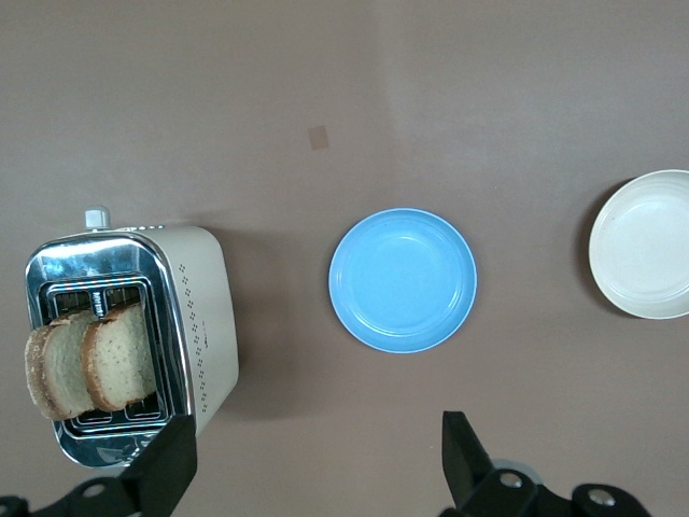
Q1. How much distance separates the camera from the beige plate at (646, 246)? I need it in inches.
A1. 22.0 inches

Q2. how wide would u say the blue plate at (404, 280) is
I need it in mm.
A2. 202 millimeters

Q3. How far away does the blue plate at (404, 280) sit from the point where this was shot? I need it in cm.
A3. 57.9 centimeters

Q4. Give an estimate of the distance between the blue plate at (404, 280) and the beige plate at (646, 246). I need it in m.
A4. 0.330 meters

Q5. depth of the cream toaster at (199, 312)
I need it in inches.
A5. 18.5 inches

